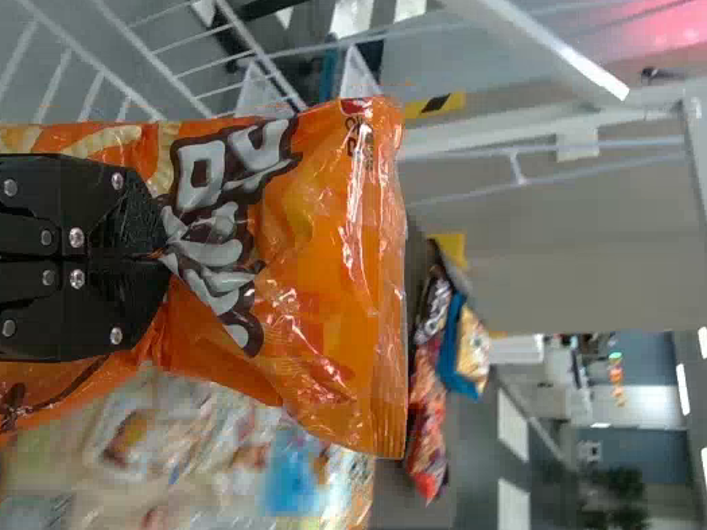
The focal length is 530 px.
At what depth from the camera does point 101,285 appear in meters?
0.14

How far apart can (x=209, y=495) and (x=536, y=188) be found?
1552mm

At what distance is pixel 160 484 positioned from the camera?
0.25 meters

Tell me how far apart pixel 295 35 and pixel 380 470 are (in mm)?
2143

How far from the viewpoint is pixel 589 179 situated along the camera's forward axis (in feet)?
5.12

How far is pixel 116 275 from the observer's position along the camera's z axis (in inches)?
5.58

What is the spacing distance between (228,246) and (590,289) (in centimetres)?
183.3

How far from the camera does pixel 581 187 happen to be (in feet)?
5.14

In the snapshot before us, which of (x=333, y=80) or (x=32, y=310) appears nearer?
(x=32, y=310)

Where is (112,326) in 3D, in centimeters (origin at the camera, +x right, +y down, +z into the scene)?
(-6.4, 1.6, 14.0)

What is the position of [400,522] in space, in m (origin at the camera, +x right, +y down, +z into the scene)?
(0.104, 0.570, 1.175)

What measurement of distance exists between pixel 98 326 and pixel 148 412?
5.57 inches

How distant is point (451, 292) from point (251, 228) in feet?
4.55

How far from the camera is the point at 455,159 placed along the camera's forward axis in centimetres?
183.3

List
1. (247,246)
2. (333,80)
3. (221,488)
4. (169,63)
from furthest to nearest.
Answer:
(333,80) → (169,63) → (221,488) → (247,246)

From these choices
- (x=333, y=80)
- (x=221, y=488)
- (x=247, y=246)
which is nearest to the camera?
(x=247, y=246)

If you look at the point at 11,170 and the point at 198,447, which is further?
the point at 198,447

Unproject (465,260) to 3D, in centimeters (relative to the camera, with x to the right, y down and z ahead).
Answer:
(35.9, -1.6, 171.6)

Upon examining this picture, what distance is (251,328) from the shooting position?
0.15m

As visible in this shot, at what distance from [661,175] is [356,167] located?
5.162 ft

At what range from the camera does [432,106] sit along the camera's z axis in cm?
209.1

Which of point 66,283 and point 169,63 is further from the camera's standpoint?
point 169,63

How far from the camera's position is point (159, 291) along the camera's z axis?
160 mm
